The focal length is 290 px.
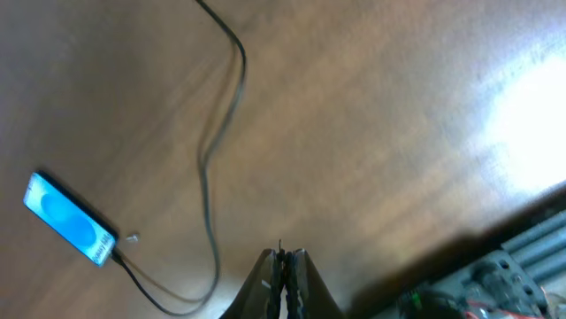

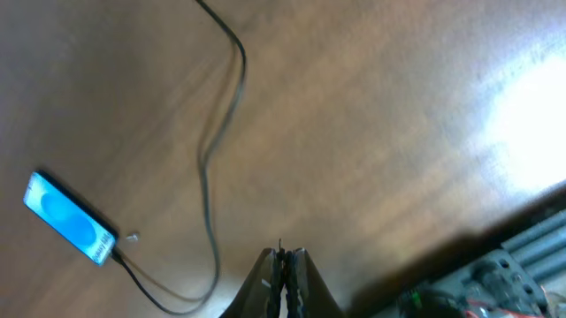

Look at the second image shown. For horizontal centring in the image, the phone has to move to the right.
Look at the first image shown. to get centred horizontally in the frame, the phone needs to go right.
